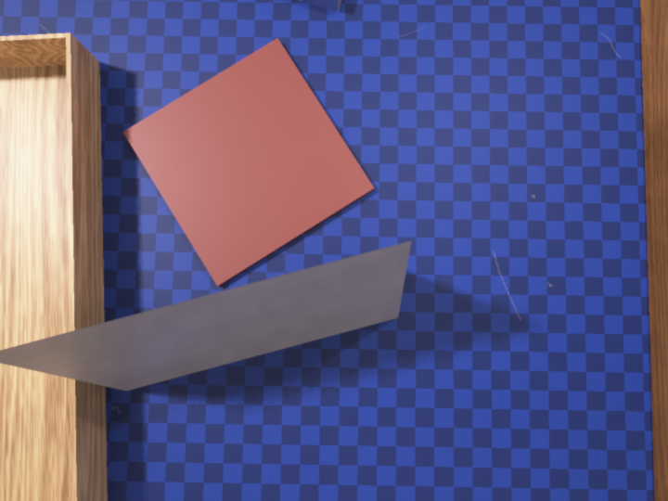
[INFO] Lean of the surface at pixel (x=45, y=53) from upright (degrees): 0
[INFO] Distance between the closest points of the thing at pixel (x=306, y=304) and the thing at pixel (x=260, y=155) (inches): 0.4
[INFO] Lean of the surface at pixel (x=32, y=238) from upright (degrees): 90
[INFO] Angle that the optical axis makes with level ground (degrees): 85
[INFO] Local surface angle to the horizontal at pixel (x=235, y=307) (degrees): 75
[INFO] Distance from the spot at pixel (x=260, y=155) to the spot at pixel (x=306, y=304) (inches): 4.5
